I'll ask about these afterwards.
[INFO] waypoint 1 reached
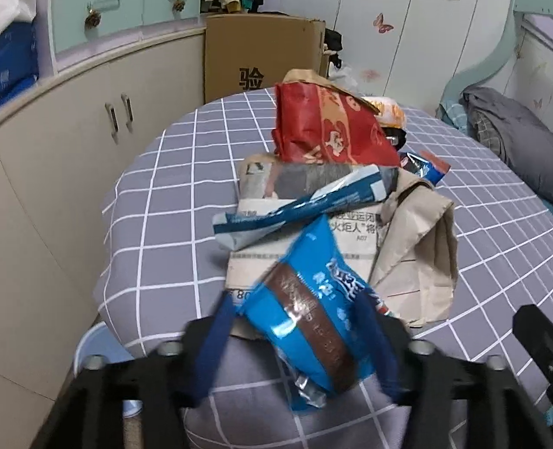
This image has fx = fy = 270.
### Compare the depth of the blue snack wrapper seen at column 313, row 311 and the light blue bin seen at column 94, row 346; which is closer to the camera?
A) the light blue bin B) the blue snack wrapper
B)

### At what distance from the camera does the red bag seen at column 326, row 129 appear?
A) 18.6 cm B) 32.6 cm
A)

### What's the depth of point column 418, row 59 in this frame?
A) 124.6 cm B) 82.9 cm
A)

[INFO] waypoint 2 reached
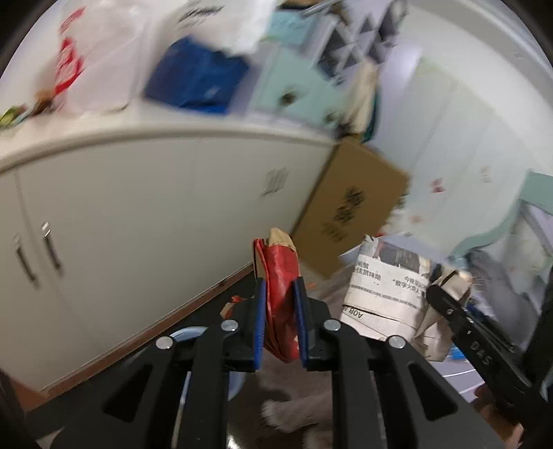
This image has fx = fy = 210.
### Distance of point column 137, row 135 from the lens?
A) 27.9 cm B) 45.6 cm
A)

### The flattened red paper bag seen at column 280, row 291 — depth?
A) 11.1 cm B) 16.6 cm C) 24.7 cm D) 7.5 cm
A)

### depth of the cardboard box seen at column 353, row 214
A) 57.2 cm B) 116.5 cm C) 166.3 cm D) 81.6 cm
B)

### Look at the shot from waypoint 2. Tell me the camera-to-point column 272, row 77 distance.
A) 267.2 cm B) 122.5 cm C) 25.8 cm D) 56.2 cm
D)

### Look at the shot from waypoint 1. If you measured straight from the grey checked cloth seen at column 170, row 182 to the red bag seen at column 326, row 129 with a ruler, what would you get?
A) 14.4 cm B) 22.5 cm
A)

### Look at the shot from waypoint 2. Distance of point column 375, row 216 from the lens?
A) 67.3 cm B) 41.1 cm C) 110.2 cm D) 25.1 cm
C)

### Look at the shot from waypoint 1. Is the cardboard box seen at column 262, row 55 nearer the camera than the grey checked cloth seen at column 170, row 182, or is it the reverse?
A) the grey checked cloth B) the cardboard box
A)

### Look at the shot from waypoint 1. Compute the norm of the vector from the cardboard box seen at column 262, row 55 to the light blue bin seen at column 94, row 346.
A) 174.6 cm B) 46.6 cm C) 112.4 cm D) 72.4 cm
C)

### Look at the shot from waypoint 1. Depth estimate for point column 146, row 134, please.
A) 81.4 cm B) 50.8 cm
A)

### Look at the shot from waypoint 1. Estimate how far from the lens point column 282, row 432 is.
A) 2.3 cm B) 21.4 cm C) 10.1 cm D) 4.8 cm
C)

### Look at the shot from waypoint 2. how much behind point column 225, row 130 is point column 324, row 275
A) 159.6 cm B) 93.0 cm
B)

